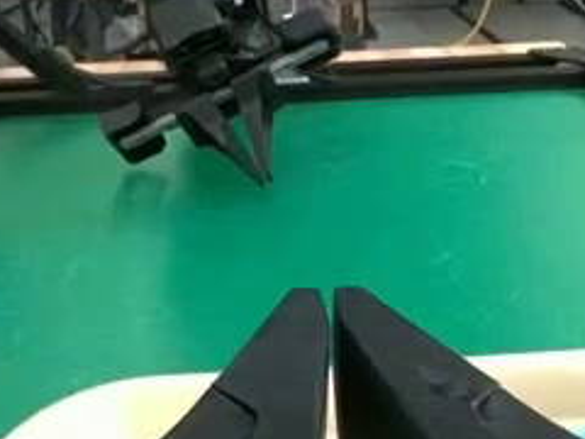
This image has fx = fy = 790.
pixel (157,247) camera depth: 484 millimetres.
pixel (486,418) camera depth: 72 millimetres.
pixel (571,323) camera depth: 405 millimetres.
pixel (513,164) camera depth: 583 millimetres.
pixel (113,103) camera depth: 722 millimetres.
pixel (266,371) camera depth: 80 millimetres.
